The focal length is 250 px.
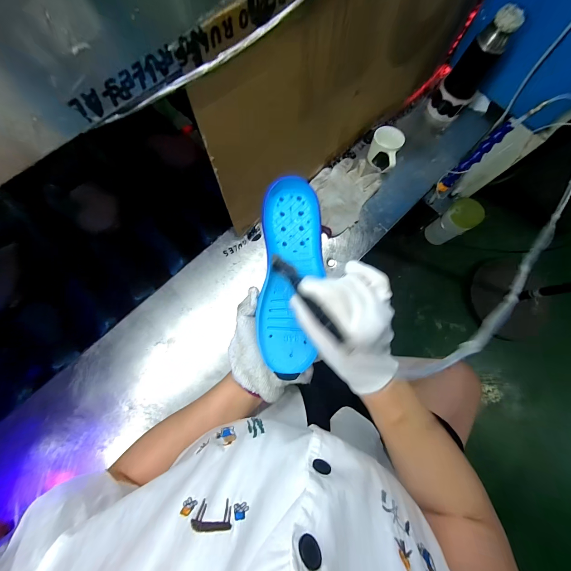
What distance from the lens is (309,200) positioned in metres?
0.325

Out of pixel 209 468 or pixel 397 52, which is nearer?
pixel 209 468

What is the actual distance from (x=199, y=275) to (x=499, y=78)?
0.798 metres

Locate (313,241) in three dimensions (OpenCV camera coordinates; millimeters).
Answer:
(36, -57, 324)

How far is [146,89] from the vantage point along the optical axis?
0.208 metres

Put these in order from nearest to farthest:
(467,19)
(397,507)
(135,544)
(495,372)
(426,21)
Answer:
1. (135,544)
2. (397,507)
3. (426,21)
4. (467,19)
5. (495,372)

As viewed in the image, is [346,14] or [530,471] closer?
[346,14]

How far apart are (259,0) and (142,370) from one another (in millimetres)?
552

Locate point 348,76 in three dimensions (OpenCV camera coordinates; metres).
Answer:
(0.099, -0.331, 0.398)

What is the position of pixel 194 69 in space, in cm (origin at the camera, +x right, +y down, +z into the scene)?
(-8.1, -19.1, 22.2)

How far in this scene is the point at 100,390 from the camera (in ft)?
1.565

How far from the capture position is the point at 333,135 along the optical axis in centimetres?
50.4

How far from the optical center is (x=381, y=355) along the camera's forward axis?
254mm

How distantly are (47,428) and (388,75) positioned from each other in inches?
36.27

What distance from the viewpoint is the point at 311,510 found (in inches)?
7.30

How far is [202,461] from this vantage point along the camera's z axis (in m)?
0.219

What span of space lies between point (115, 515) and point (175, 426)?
0.522ft

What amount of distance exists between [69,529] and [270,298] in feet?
0.800

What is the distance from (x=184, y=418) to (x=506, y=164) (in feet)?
3.161

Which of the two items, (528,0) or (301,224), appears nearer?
(301,224)

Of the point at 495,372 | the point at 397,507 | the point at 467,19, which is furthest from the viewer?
the point at 495,372

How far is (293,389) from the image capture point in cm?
40.3

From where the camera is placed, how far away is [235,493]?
0.197 meters
